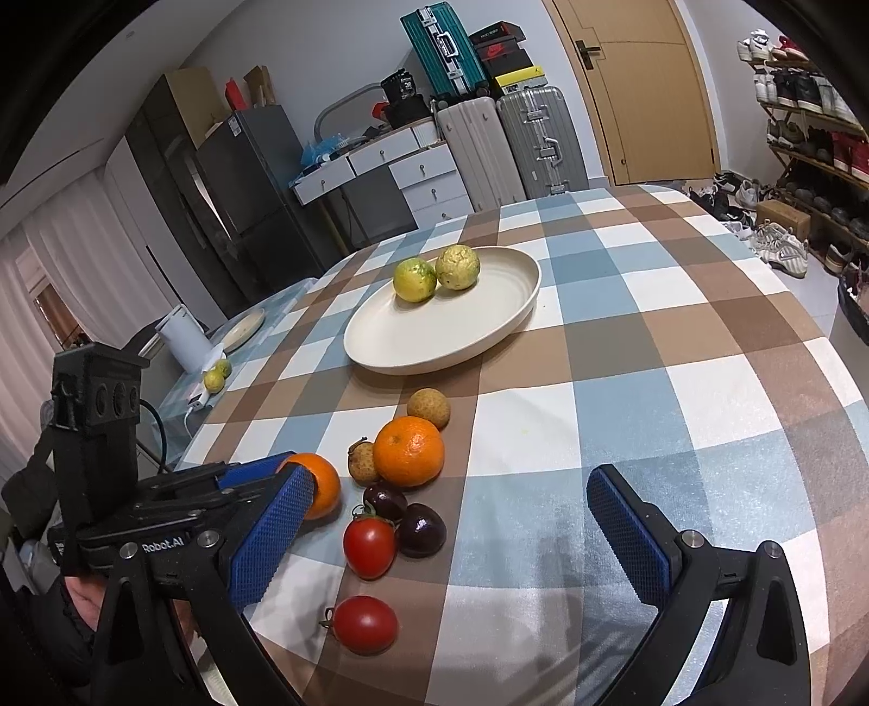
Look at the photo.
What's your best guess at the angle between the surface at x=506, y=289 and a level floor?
4°
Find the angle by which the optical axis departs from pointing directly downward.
56°
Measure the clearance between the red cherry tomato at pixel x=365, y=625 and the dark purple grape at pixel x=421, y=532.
1.2 inches
